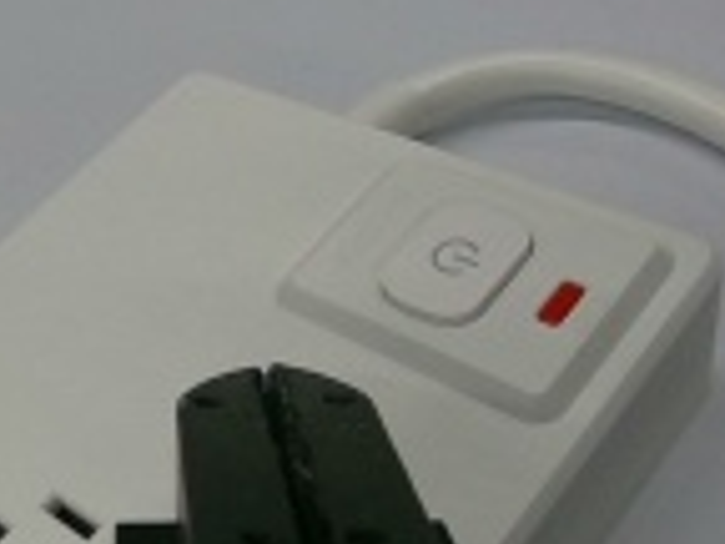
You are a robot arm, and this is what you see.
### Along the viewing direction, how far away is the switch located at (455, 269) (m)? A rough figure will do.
Roughly 0.13 m.

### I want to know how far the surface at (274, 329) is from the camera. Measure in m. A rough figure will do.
I'd estimate 0.13 m.

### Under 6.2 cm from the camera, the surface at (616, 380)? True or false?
False

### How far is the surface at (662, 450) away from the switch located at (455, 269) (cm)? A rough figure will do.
About 4 cm apart.

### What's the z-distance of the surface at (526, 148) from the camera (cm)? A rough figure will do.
About 18 cm.

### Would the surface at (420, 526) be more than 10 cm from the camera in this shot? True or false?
False

